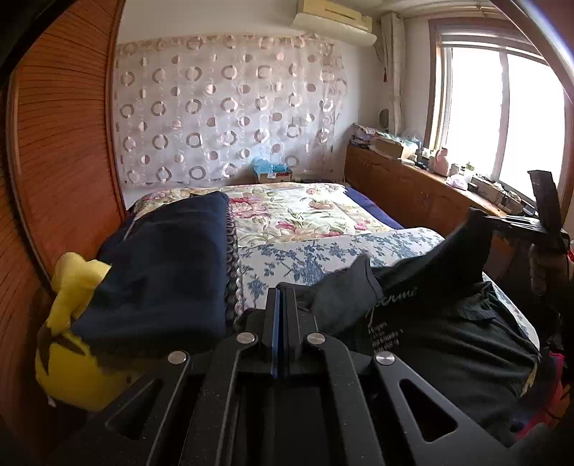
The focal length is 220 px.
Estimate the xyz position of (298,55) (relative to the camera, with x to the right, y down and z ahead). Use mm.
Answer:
(164, -1758, 1538)

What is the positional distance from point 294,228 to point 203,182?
132.9cm

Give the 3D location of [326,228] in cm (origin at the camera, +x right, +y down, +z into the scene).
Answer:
(21.3, -6.4, 103.8)

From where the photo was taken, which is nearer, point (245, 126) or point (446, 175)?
point (446, 175)

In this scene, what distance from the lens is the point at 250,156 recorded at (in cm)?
198.9

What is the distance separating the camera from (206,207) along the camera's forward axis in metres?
0.31

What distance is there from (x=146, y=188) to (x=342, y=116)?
208.8cm

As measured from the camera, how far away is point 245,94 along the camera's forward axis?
1.65 m

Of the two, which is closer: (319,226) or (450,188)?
(319,226)

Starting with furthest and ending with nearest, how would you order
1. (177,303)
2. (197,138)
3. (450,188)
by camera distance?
(197,138), (450,188), (177,303)

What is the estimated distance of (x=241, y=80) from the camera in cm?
156.5

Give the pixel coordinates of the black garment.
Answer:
(448, 323)

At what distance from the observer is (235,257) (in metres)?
0.29

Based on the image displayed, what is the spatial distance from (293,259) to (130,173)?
202.4cm

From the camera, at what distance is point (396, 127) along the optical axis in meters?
1.83

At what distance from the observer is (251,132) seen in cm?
186.9

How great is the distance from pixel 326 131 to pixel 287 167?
574mm

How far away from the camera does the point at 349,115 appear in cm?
202.2
